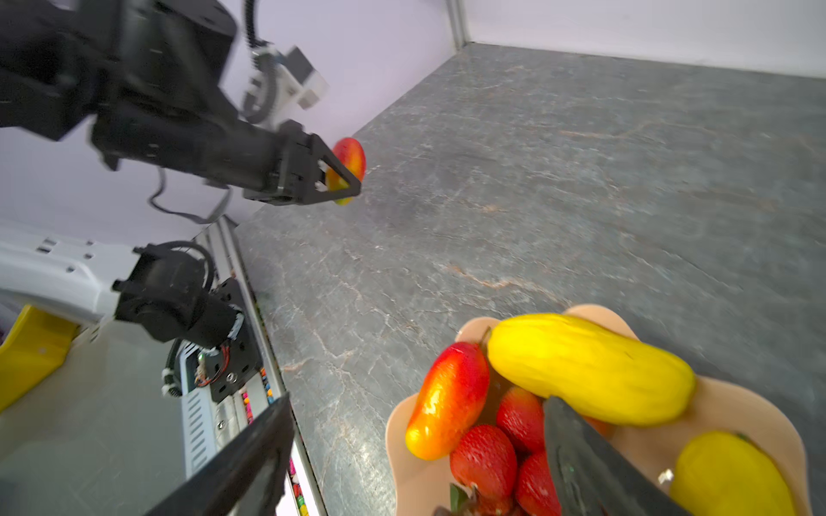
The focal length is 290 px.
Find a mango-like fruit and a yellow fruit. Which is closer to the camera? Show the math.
Mango-like fruit: pixel (457, 380), depth: about 20.2 cm
Yellow fruit: pixel (624, 382), depth: about 17.8 cm
Comparison: 17.8 < 20.2
Answer: yellow fruit
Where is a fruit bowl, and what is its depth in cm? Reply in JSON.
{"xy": [727, 407], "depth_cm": 17.5}
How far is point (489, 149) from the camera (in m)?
0.474
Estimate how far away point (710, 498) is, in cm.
14.7
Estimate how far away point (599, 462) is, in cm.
6.6
